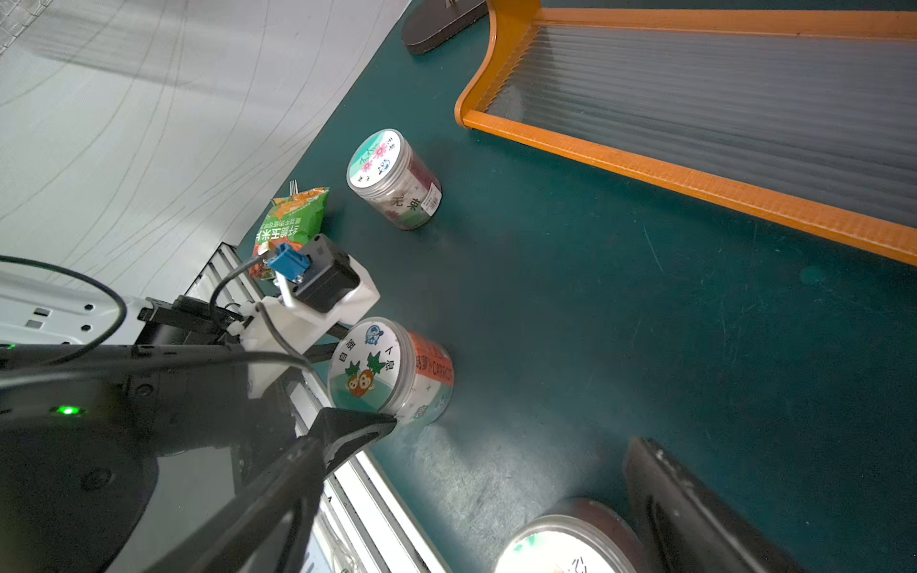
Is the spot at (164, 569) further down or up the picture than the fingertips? Down.
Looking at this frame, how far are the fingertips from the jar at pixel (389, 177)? About 12.6 inches.
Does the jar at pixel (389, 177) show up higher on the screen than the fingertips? Yes.
